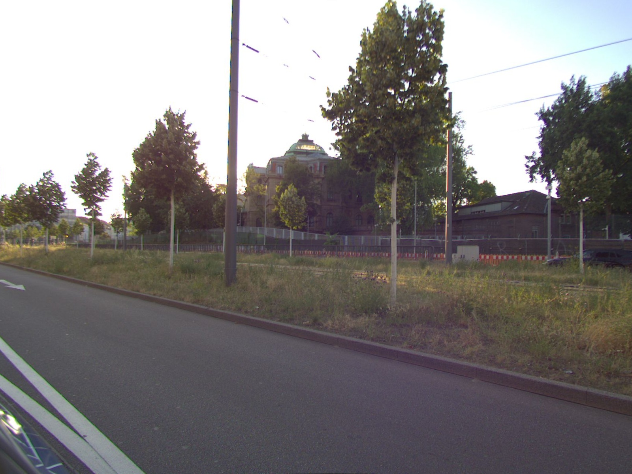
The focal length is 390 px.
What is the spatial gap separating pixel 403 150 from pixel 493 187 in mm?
78795

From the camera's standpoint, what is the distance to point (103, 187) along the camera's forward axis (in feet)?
72.0

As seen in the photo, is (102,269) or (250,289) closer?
(250,289)

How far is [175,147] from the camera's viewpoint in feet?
46.6

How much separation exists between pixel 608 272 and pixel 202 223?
223 feet

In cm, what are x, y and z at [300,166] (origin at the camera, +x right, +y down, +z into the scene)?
(-291, -1321, 7569)

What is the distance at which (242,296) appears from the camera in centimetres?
899

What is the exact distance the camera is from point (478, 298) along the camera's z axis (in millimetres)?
7360

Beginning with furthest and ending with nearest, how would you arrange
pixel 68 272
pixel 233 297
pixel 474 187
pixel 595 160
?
pixel 474 187 → pixel 68 272 → pixel 595 160 → pixel 233 297

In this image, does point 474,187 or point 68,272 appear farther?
point 474,187

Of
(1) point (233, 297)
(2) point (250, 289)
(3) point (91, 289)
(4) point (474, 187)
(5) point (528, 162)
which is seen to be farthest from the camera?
(4) point (474, 187)

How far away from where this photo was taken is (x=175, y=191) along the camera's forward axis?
1438cm

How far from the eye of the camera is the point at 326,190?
75.5 metres

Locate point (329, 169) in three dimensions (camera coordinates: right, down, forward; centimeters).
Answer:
(259, -1246, 7494)

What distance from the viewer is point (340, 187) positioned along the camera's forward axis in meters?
73.1

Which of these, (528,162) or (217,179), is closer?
(528,162)

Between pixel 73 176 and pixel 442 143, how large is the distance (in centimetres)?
2037

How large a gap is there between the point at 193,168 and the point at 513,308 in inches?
491

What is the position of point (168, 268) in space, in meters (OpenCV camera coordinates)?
(-5.38, 1.10, 14.71)

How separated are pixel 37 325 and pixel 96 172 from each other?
1663 cm

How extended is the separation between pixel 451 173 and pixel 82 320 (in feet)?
61.7

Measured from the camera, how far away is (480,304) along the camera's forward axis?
8195 mm

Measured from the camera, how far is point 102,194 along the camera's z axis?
883 inches
